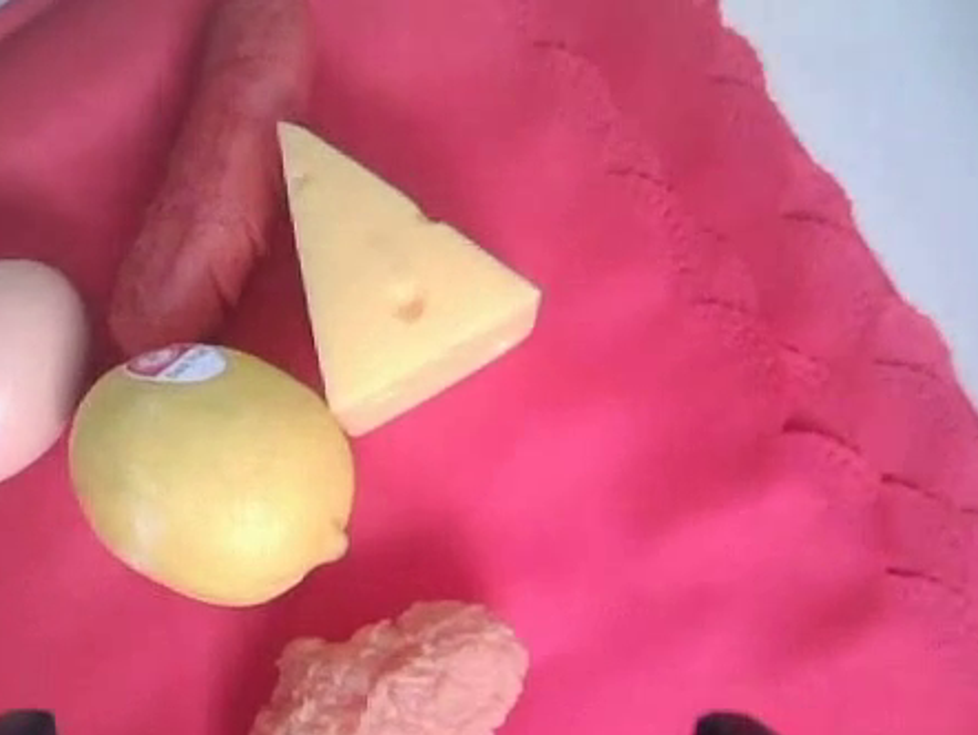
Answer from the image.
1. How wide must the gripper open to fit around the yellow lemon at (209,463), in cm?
6cm wide.
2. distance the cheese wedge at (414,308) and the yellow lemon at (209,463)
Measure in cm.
roughly 6cm
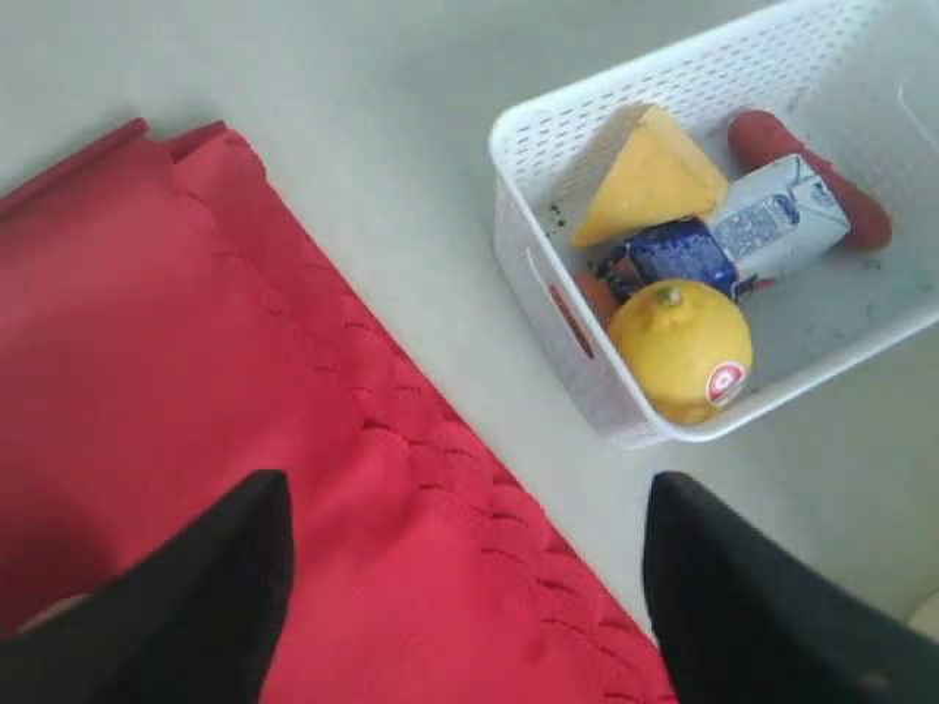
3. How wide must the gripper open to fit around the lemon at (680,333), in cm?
4cm wide.
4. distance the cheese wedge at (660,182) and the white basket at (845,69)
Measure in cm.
roughly 13cm
